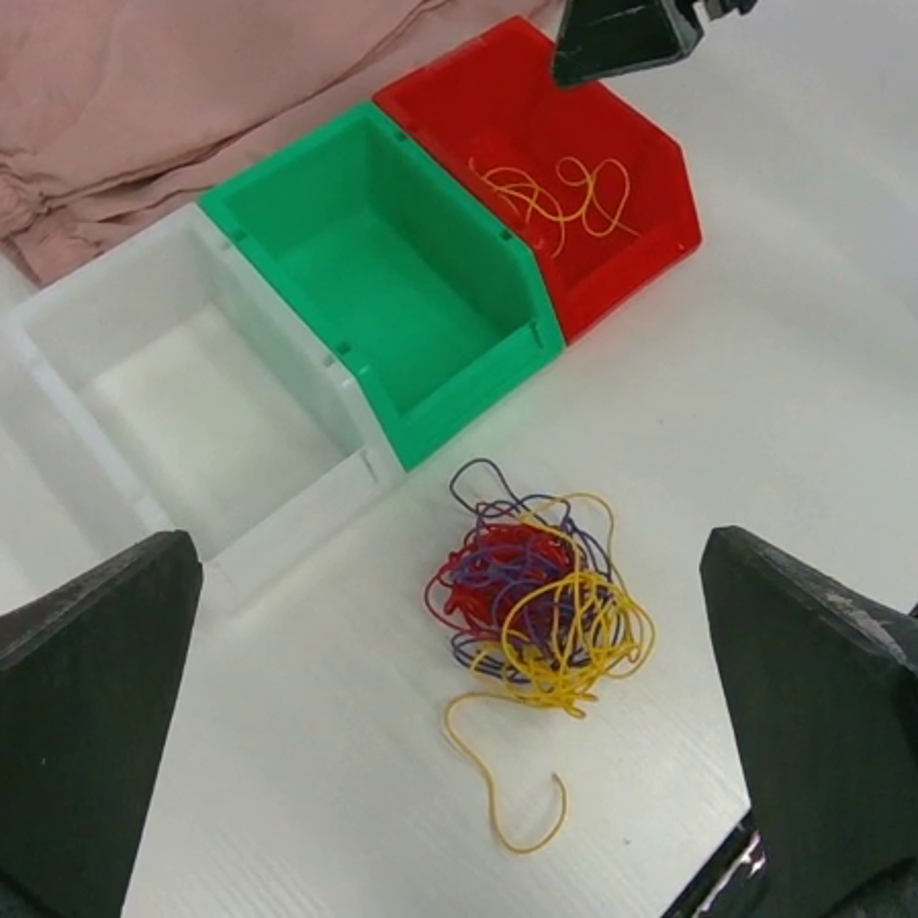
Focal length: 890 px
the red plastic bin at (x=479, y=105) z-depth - 57.8 cm
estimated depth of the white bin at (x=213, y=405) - 50.7 cm
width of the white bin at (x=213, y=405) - 11.8 cm
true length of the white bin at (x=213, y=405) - 18.4 cm
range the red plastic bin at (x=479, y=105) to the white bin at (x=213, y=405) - 26.2 cm
